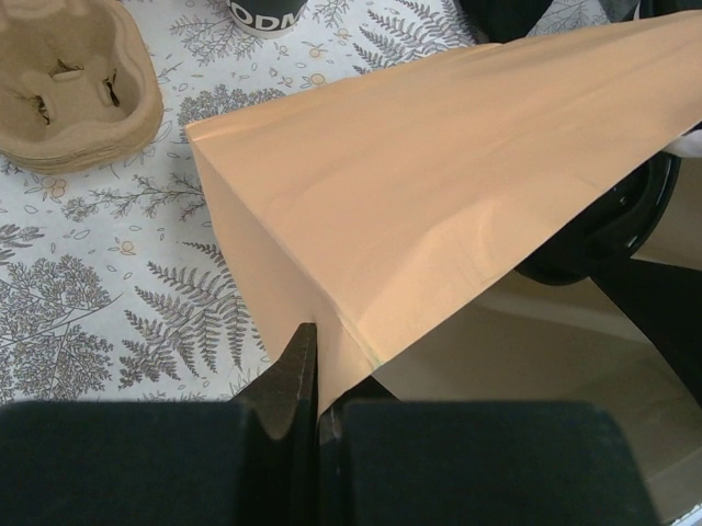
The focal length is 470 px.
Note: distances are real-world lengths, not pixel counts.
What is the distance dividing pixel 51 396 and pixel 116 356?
4.8cm

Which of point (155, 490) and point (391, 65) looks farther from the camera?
point (391, 65)

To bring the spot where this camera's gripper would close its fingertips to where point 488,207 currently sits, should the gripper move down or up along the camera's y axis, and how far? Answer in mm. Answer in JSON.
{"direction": "up", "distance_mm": 37}

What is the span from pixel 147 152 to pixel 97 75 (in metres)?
0.061

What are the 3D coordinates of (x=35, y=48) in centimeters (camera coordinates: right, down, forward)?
(-20.6, -14.0, 29.5)

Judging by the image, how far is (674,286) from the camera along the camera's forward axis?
0.596ft

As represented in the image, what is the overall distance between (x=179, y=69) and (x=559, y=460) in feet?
1.312

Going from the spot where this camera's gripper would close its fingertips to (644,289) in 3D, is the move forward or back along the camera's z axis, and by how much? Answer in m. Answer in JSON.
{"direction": "forward", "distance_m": 0.036}

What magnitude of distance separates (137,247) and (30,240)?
72 mm

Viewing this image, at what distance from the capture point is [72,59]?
0.309m

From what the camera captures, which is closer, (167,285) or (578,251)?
(578,251)

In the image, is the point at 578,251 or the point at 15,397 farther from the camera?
the point at 15,397

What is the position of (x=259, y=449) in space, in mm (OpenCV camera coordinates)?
(-8, 16, 39)

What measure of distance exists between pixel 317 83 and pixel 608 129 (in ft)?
0.921

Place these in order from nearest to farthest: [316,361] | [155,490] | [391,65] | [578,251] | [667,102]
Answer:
[155,490], [316,361], [667,102], [578,251], [391,65]

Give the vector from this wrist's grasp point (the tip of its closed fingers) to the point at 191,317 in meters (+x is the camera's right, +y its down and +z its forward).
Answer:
(-0.105, 0.019, 0.185)

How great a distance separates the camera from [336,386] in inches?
3.59

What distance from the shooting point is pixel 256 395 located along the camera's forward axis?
0.281 ft

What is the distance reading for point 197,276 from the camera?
34.0cm

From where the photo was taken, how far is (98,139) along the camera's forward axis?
0.900 ft

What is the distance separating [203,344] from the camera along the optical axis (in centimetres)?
33.3

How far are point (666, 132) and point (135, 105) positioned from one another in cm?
28.3

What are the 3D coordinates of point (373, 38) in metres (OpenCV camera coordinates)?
(0.019, -0.195, 0.413)

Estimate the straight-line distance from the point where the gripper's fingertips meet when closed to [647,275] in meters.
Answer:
0.134

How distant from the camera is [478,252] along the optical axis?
5.38 inches

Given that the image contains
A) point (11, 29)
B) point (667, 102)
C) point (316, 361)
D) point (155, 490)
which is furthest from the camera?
point (11, 29)

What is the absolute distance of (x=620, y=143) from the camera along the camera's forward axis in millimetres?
152
